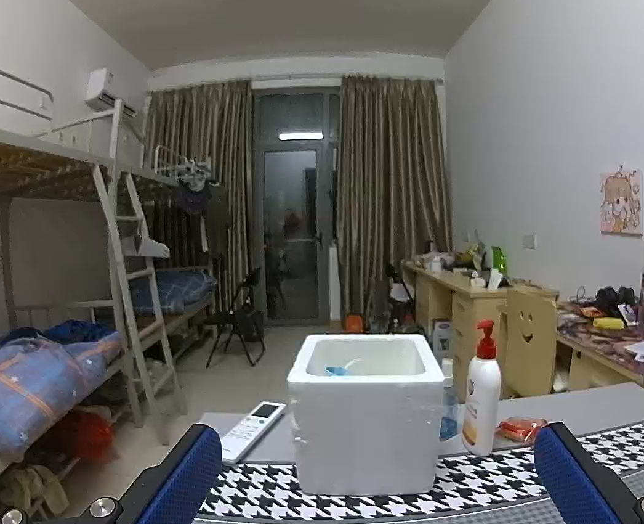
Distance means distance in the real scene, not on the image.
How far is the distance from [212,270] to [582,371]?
354.3cm

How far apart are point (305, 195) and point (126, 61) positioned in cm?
259.7

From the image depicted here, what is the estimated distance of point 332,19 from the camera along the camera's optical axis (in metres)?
3.178

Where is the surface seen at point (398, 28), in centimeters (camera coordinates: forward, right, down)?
(328.1, 66.3, -240.9)

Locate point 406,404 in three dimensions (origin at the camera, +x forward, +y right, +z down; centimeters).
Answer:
(38.2, 9.0, 15.3)

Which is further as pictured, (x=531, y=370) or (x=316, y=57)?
(x=316, y=57)

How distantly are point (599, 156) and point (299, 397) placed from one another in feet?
6.250

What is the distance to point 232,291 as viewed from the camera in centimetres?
396.7

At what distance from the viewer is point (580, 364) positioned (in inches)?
37.59

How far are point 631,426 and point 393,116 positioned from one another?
3.911 meters

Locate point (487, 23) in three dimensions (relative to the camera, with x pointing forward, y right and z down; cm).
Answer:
(264.0, 133.2, -218.0)

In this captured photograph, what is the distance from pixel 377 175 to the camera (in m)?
3.919

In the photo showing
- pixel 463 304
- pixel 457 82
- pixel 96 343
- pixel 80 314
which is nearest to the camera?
pixel 96 343

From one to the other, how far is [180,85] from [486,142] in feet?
10.971

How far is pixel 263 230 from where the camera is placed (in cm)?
415.9

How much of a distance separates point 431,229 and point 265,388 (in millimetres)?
2438

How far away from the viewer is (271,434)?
1.858 ft

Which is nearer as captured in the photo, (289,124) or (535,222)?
(535,222)

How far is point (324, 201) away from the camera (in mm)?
4130

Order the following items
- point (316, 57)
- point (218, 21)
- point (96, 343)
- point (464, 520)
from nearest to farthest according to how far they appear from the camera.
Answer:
point (464, 520), point (96, 343), point (218, 21), point (316, 57)

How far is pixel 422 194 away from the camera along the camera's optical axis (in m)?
3.933

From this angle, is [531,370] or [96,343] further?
[96,343]

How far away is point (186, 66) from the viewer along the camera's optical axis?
3.870 metres
